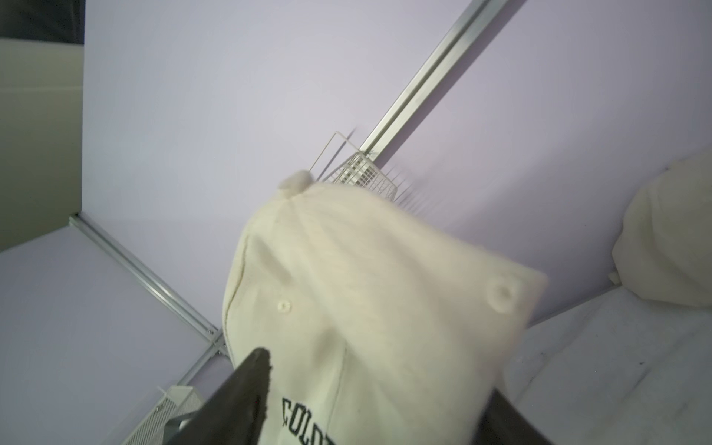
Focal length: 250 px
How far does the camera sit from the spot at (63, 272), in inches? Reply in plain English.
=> The camera sees the spot at (63, 272) at a depth of 26.5 inches.
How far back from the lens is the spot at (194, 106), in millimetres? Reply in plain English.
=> The spot at (194, 106) sits 466 millimetres from the camera.
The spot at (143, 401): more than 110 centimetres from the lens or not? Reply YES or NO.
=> NO
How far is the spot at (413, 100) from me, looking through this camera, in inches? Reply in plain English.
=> The estimated depth of the spot at (413, 100) from the camera is 13.3 inches.
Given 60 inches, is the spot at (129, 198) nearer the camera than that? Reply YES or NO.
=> YES
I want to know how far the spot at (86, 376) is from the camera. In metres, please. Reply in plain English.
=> From where the picture was taken, the spot at (86, 376) is about 0.589 metres away.
